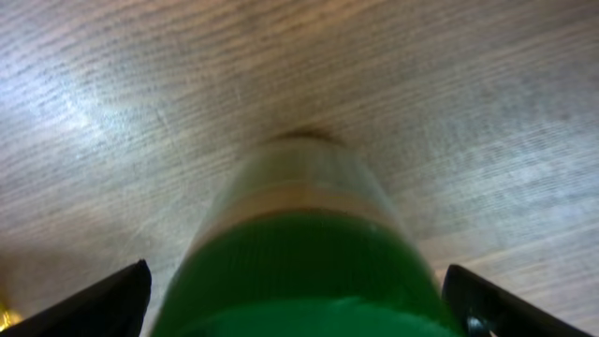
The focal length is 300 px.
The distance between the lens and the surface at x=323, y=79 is 4.4 in.
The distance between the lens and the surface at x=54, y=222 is 5.4 in.
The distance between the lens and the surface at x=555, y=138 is 4.7 in.
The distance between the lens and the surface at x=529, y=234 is 5.4 in.
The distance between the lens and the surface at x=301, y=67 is 4.4 in.
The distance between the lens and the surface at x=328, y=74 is 4.4 in.
